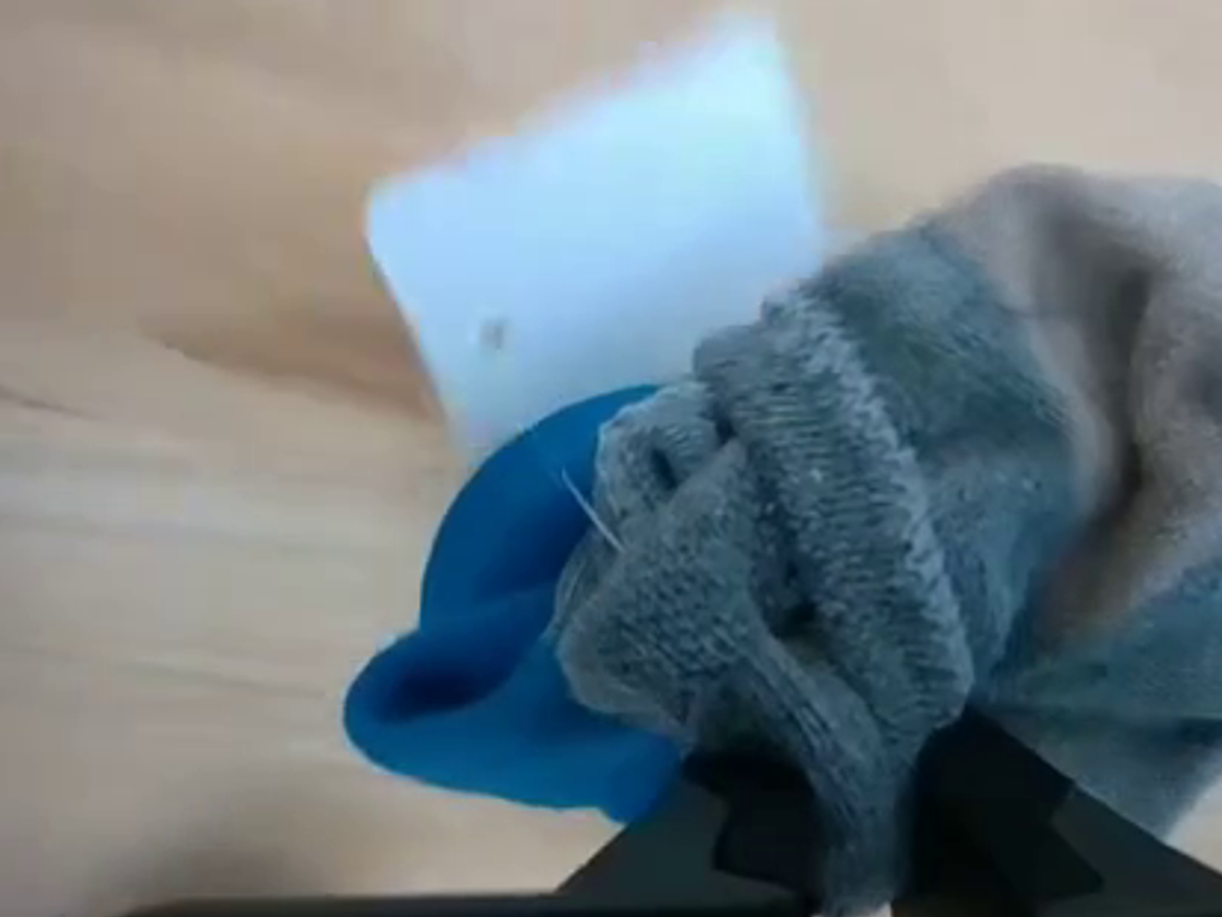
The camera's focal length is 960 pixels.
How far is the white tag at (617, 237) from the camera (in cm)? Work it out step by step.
Real size ≈ 5.3 cm
Edge pixels: (416, 333), (805, 150)
Size in the image = √((805 - 416)² + (333 - 150)²) = 430 px
Depth = focal length × real size / size in the image = 960 × 5.3 / 430 = 11.8 cm
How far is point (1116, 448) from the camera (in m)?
0.096
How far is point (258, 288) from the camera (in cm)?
11.9
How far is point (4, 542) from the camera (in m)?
0.126
